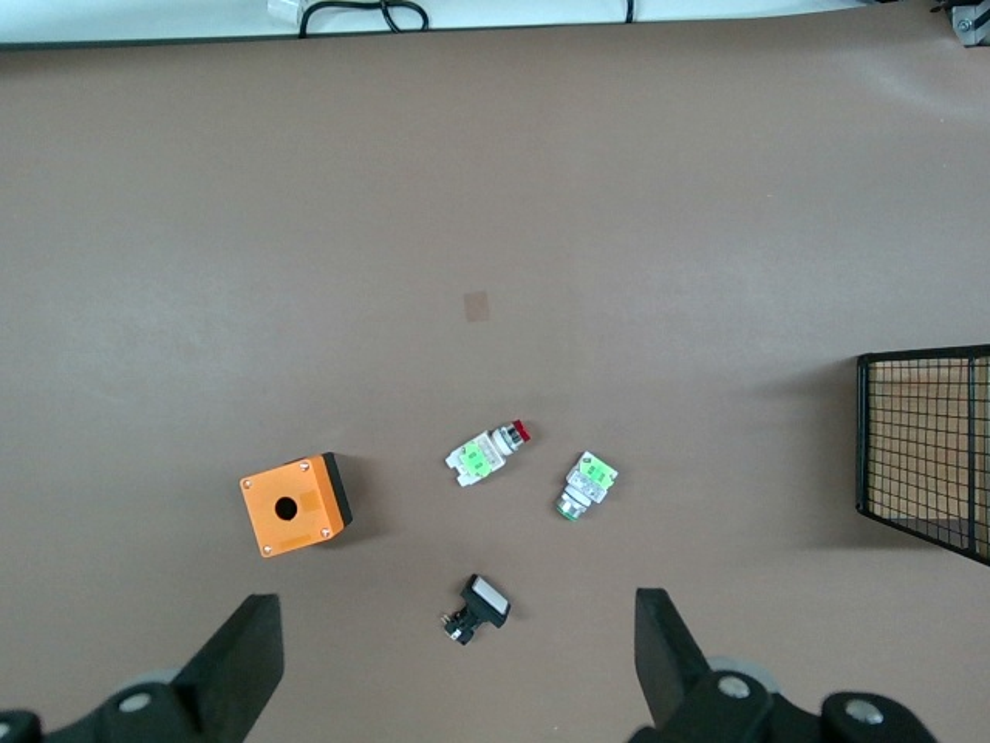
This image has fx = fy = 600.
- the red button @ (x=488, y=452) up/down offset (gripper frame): 5 centimeters down
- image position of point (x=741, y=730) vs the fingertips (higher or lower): lower
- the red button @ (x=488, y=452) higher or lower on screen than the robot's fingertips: higher
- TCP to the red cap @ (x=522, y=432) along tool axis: 42 centimeters
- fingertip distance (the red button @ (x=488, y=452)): 42 centimeters
